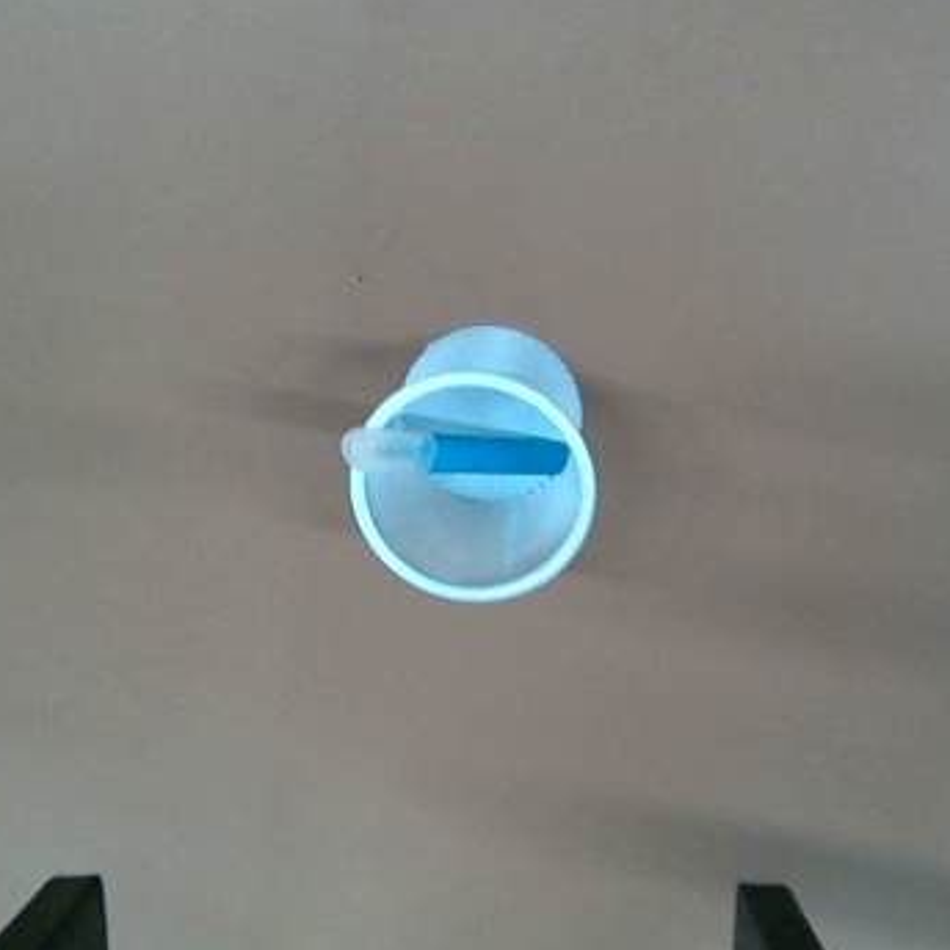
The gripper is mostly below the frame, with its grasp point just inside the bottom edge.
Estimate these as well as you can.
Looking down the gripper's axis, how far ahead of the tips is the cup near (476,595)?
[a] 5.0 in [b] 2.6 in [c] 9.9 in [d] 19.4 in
[c]
